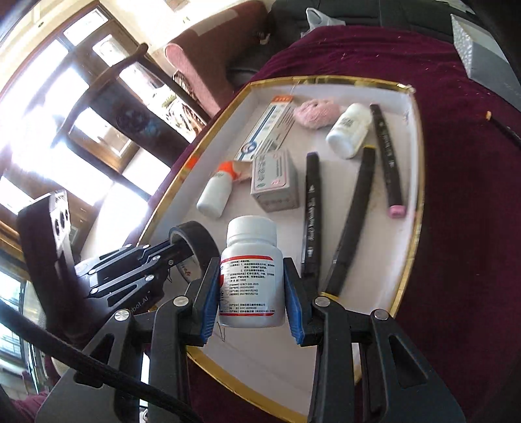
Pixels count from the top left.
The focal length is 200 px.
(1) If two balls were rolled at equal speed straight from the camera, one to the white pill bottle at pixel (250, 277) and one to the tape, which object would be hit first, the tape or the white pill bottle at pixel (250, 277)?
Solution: the white pill bottle
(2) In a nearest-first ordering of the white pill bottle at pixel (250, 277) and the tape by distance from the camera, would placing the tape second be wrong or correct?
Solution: correct
